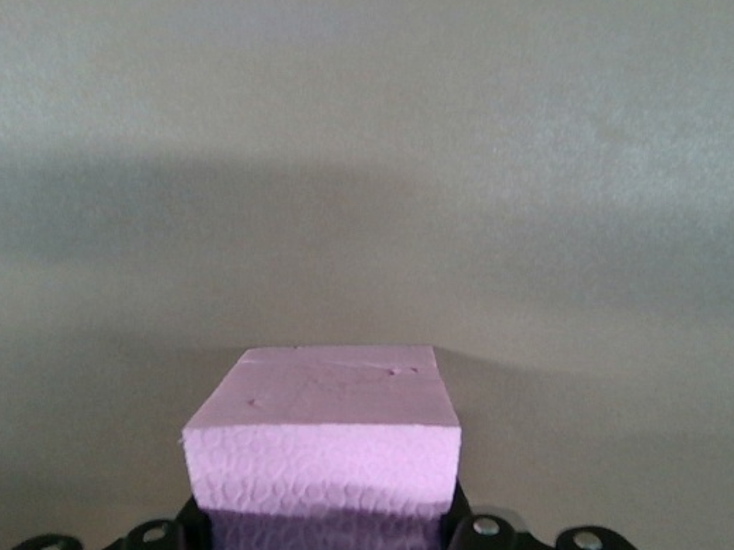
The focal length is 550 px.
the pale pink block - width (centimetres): 5.9
